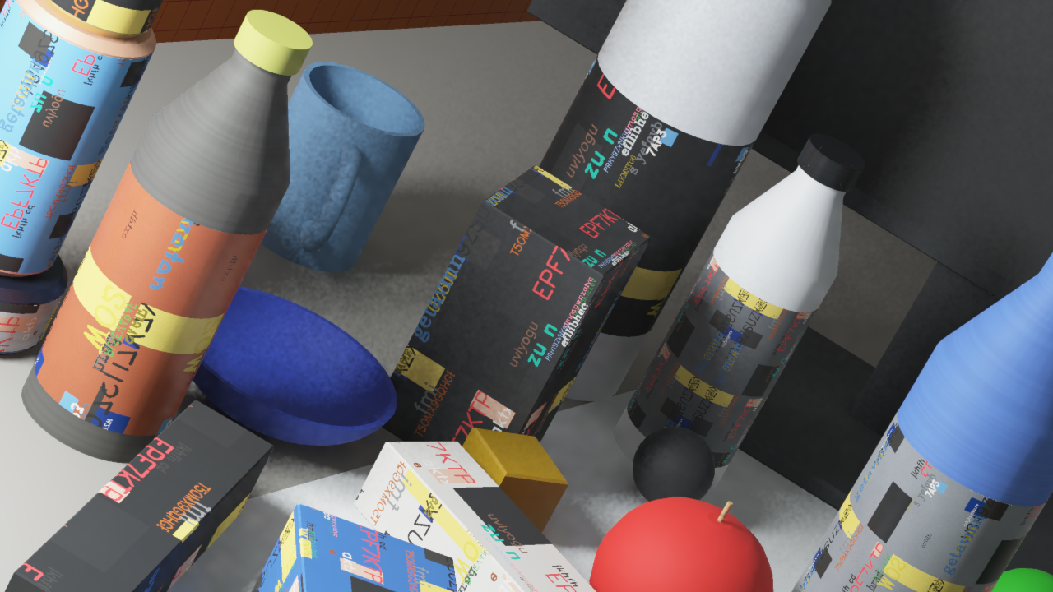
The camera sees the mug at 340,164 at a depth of 6.2 ft.
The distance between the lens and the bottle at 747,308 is 6.1 ft.
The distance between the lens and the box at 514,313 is 5.8 ft.
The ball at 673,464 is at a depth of 6.1 ft.
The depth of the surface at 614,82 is 6.2 ft.
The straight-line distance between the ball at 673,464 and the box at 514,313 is 0.4 ft.
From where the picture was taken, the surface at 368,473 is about 5.8 ft away.
